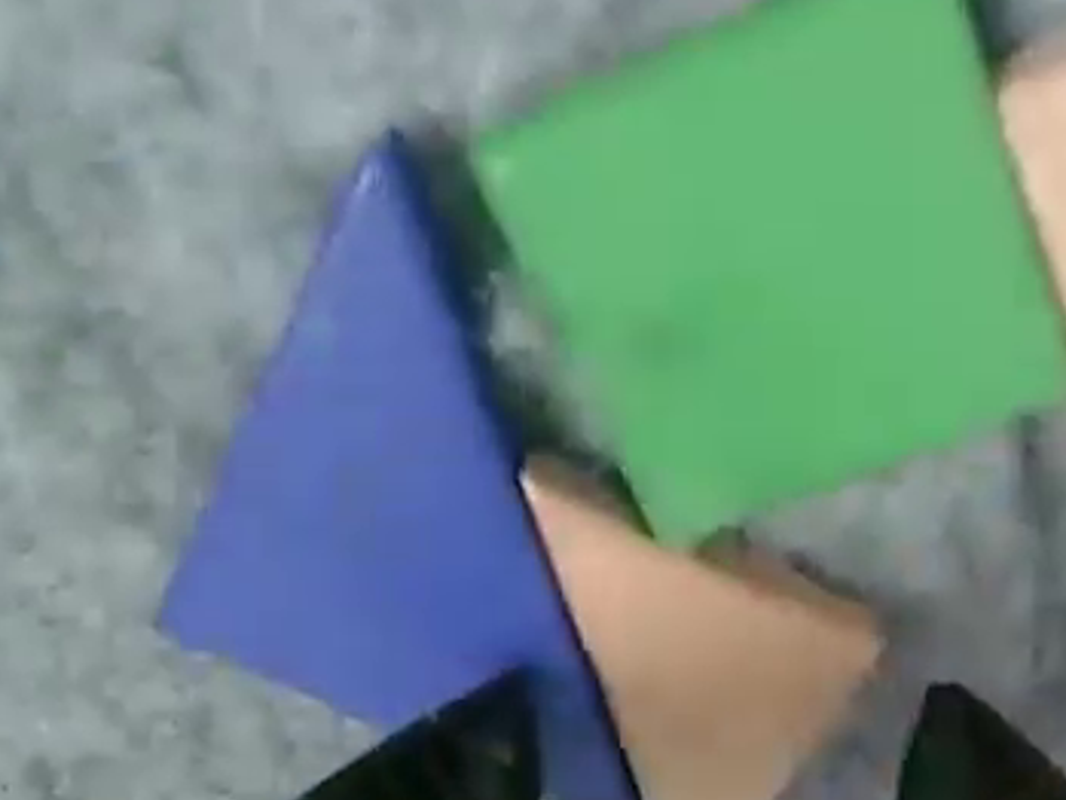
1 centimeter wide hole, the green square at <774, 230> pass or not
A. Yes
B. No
B.

